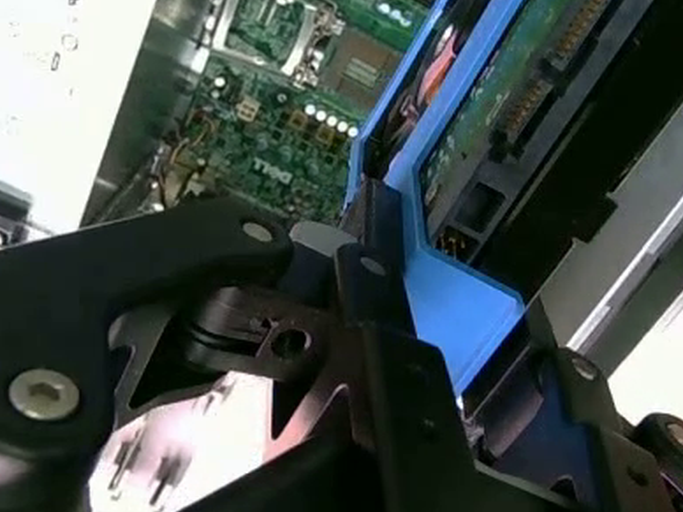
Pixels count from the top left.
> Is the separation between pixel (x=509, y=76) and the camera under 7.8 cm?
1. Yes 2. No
2
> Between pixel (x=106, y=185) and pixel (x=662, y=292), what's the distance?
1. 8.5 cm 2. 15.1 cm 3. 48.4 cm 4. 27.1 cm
4
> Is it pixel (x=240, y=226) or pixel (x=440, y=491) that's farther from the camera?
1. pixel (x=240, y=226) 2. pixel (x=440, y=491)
1
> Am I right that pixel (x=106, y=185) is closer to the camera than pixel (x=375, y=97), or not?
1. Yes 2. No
1
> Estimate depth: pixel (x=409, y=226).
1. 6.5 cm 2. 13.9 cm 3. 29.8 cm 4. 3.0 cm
2
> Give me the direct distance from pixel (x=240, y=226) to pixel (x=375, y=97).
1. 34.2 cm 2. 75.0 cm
1
